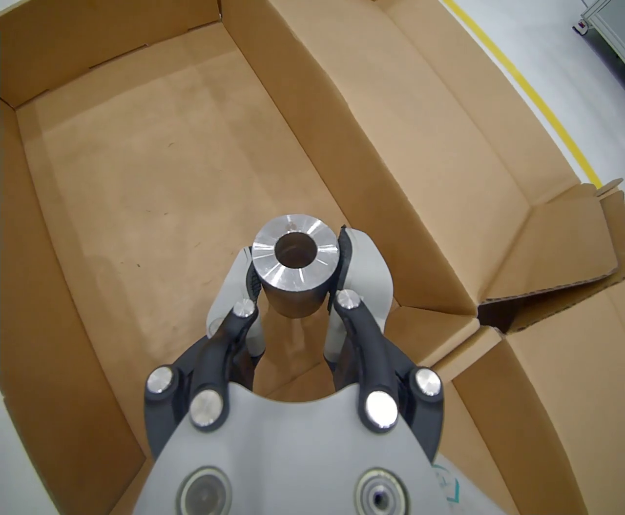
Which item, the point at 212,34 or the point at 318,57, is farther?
the point at 212,34

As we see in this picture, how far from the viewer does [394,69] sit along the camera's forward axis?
0.178 metres

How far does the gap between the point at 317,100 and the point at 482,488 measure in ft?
1.016

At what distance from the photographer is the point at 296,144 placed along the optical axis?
0.634ft

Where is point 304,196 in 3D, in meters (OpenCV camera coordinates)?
(0.002, -0.041, 0.185)

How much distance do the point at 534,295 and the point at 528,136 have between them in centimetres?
22.6

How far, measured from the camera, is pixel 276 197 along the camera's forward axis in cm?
18.3

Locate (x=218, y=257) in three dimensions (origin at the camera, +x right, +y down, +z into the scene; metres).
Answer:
(-0.061, 0.006, 0.171)

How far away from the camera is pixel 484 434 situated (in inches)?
6.31

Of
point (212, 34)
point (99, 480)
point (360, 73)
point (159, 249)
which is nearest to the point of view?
point (99, 480)

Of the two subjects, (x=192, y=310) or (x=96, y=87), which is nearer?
(x=192, y=310)

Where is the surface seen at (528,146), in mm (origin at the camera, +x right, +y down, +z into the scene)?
(243, -111, 228)

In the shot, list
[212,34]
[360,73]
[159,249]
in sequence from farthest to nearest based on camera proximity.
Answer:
[212,34] > [159,249] > [360,73]

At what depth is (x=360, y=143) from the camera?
13.2cm

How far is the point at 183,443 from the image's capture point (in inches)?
2.01

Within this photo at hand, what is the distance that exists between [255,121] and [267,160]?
0.038m

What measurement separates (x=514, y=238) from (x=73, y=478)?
0.297 m

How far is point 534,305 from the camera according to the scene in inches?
4.21

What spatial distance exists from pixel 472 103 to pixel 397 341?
273mm

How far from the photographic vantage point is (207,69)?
200 mm

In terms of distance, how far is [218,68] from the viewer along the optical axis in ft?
0.659

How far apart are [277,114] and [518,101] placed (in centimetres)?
26.9

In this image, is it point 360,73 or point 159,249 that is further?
point 159,249
